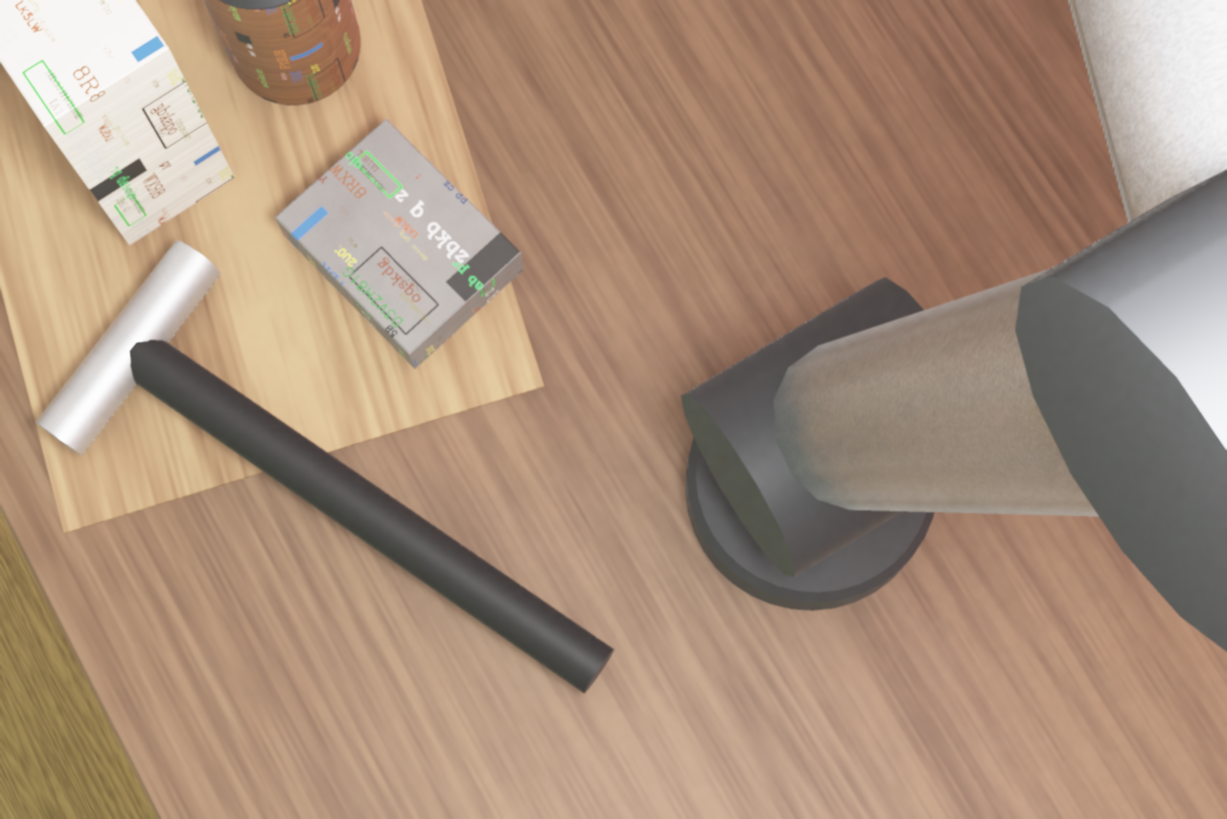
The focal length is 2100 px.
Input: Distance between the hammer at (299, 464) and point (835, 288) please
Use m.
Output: 0.274
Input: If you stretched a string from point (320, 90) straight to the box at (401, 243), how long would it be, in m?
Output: 0.095
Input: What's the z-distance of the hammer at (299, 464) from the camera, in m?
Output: 0.984
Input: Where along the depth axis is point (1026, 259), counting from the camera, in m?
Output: 1.036
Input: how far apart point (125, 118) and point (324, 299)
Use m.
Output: 0.151
